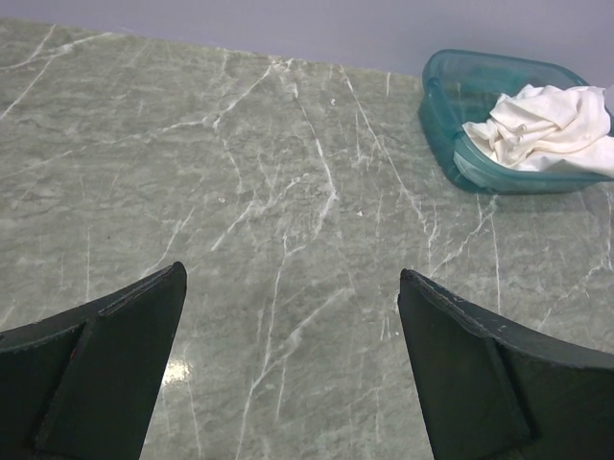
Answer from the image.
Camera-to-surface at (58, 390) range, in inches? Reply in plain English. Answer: 2.9 in.
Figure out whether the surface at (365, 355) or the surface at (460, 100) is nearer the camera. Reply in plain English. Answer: The surface at (365, 355), I think.
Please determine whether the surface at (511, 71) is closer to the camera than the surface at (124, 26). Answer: No
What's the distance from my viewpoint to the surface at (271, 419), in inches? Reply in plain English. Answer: Roughly 13.9 in from the viewpoint.
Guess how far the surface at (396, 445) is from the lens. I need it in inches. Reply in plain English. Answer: I'd estimate 14.7 in.
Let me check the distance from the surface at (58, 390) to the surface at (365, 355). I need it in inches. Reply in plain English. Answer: It comes to 14.4 in.
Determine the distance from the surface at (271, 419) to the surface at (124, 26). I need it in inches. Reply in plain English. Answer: My estimate is 21.3 in.
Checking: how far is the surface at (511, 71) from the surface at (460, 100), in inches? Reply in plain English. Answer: They're about 3.7 in apart.
